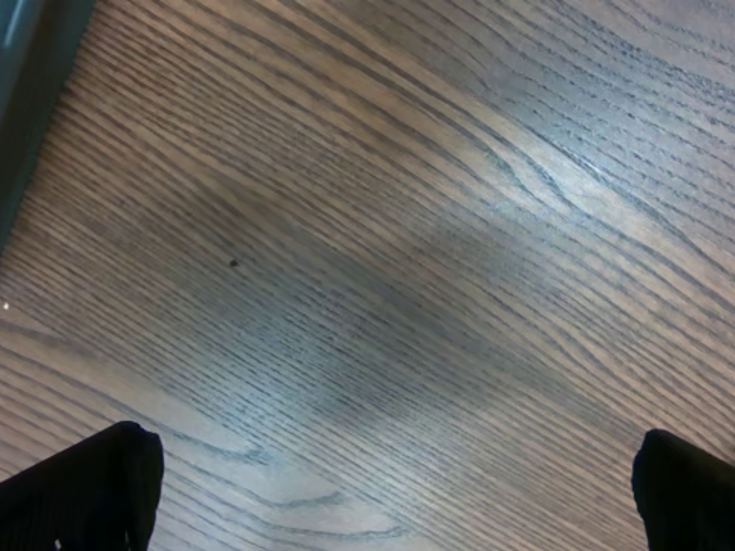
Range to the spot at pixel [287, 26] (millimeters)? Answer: 173 millimeters.
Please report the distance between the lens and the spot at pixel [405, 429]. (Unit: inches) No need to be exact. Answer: 8 inches.
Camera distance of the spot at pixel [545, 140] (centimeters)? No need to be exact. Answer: 17 centimeters.
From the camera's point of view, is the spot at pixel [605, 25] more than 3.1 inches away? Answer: Yes.
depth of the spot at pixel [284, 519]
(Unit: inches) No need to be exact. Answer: 9 inches.
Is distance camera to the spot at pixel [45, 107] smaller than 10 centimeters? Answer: No.
